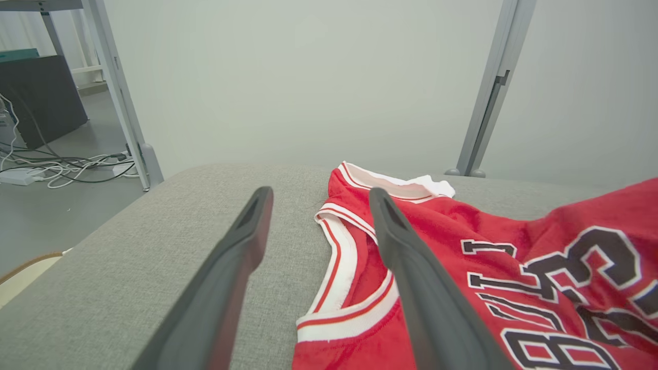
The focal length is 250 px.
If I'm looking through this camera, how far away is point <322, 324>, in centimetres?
18.0 cm
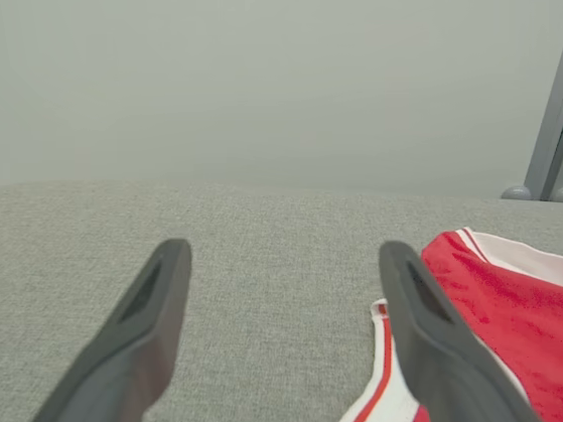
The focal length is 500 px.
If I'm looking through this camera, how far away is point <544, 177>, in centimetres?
66.6 cm
